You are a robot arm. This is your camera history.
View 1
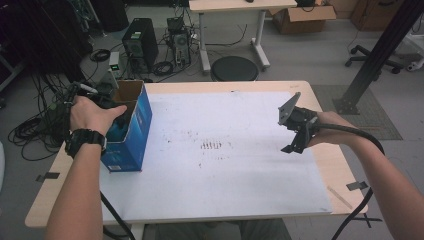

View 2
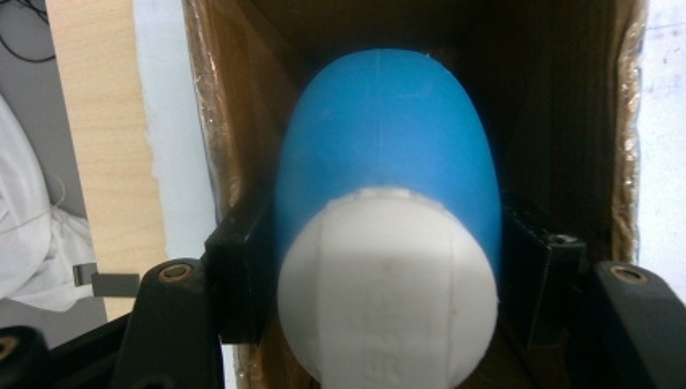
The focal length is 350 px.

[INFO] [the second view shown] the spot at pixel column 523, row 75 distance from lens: 13 cm
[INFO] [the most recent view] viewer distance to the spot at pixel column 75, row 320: 103 cm
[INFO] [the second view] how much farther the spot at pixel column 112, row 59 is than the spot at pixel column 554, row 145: 16 cm
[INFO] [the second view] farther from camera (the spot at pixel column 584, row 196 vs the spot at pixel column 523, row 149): The spot at pixel column 523, row 149
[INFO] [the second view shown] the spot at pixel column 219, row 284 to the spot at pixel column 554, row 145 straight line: 10 cm
